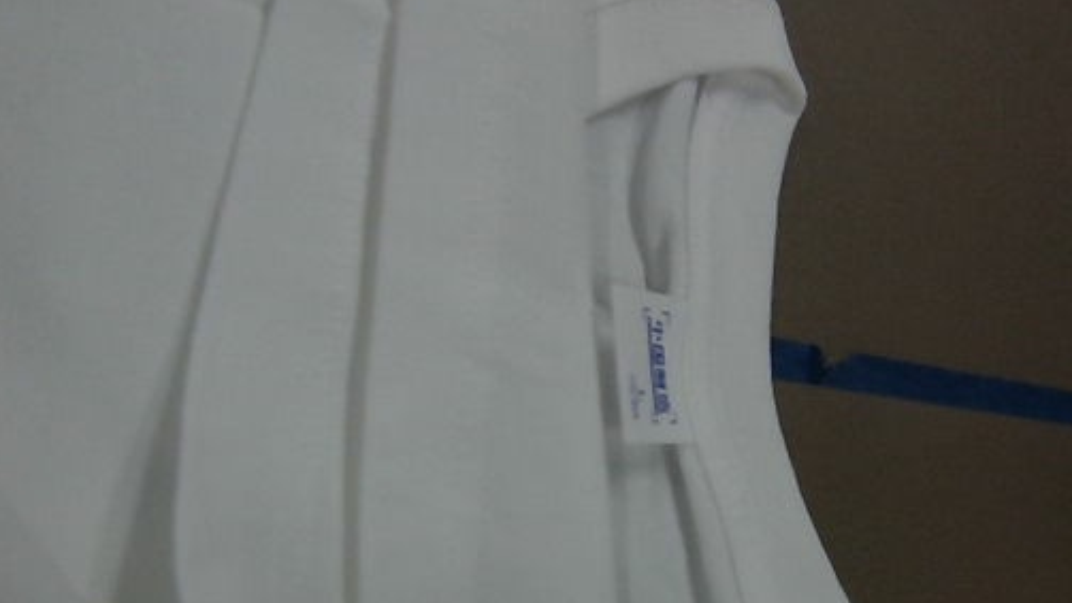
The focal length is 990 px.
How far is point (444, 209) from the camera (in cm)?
18.4
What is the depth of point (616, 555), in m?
0.187
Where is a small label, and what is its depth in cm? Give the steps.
Location: (651, 327)
Opposite edges: (647, 291), (654, 442)
Apparent span = √((654 − 647)² + (442 − 291)²) = 151 px
Actual span ≈ 3.2 cm
Depth = focal length × actual span / apparent span = 990 × 3.2 / 151 = 21.0 cm
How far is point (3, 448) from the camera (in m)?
0.140
